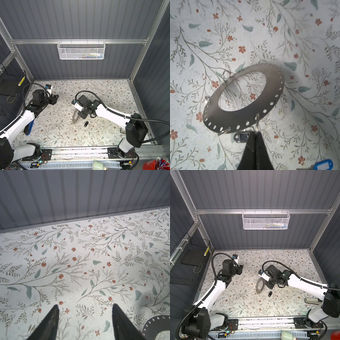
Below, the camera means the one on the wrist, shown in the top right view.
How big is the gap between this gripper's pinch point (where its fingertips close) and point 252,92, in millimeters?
128

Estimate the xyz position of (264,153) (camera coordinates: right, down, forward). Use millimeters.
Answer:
(7, 44, 67)

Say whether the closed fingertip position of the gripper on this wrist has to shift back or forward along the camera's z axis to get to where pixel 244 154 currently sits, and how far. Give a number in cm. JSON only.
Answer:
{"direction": "back", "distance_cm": 2.9}

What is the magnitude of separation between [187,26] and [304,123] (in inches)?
13.44

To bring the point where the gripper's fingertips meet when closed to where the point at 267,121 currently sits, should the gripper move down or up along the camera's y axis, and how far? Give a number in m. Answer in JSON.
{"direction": "down", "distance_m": 0.031}

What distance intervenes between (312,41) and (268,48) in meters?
0.111

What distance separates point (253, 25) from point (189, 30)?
0.475ft

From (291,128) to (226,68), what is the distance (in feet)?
0.653

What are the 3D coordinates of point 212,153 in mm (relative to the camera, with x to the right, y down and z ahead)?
(-92, 140, 212)

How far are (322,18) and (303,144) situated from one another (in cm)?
29.0

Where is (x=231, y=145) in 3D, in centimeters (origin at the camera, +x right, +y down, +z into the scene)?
(-5.1, 12.5, 21.5)

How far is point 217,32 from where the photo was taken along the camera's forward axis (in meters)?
0.216

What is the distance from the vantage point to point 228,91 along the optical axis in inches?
8.51

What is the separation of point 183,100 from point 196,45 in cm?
11.6

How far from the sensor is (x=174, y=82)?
20.9 centimetres

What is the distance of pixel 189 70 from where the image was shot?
0.211 meters

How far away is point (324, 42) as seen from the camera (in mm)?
232

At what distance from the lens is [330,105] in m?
0.231

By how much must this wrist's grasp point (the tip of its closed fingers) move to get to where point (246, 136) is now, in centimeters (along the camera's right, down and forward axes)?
(-1.9, 5.8, 11.7)

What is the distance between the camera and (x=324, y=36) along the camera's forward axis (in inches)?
9.16

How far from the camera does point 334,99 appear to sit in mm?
232

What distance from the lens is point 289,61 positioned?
0.226 m
